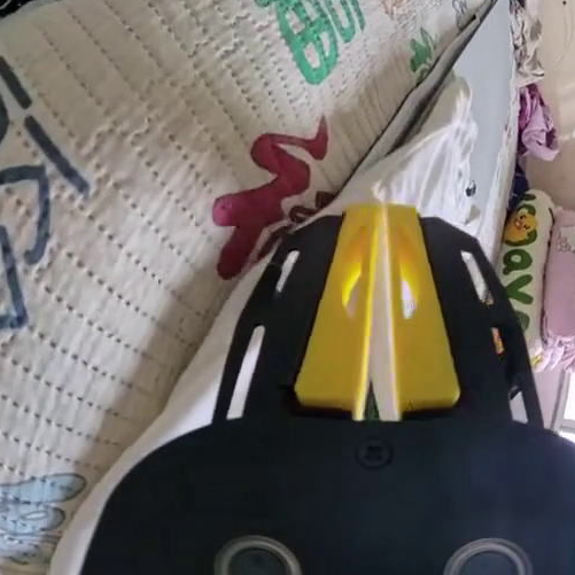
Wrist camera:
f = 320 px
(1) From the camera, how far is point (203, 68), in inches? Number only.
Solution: 4.4
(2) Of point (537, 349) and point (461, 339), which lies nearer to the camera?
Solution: point (461, 339)
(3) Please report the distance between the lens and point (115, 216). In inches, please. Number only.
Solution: 4.2
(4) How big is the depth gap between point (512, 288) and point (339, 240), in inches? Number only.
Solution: 44.0
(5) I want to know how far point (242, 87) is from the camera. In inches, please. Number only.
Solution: 5.0
